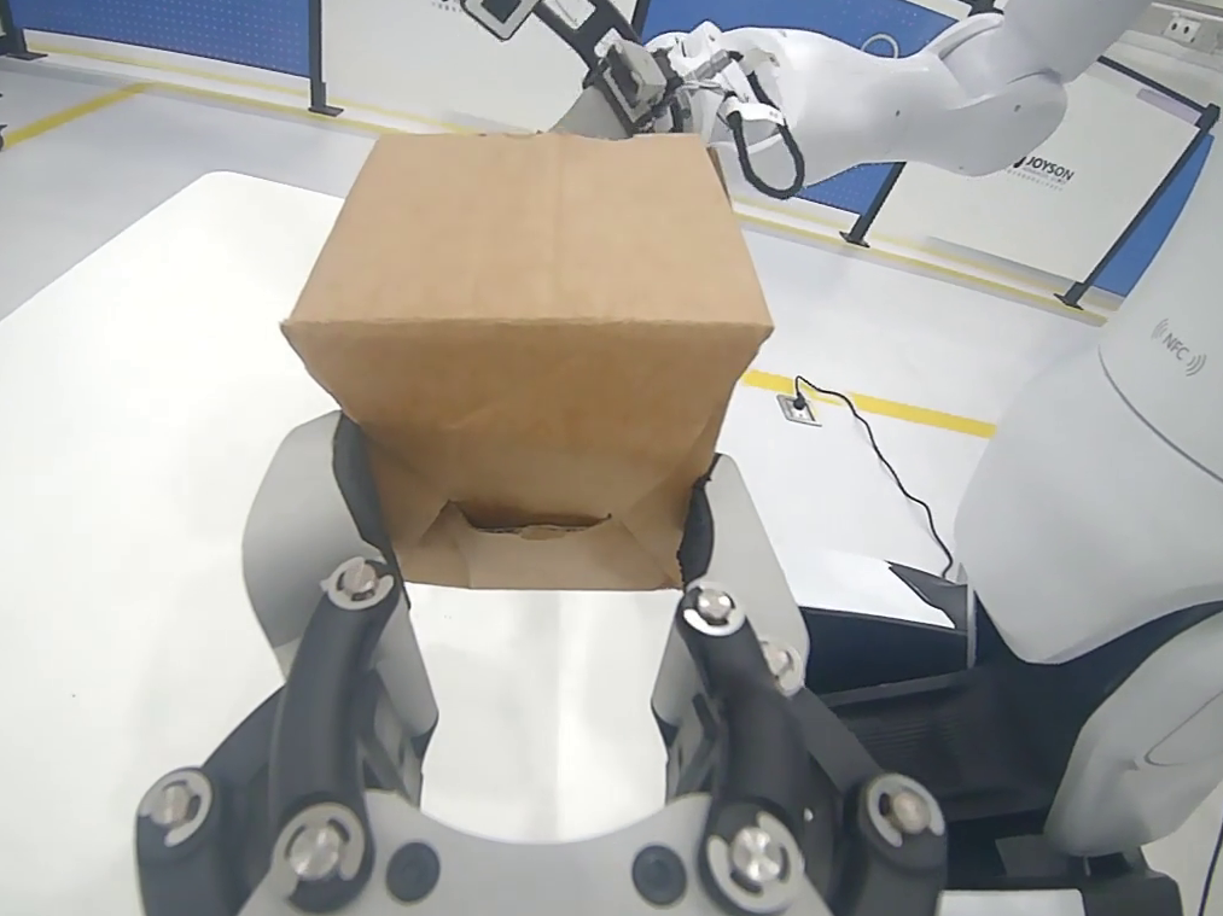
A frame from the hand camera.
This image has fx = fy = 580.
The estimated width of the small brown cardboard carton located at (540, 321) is 7.1 cm.
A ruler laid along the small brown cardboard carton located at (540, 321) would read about 10.5 cm.
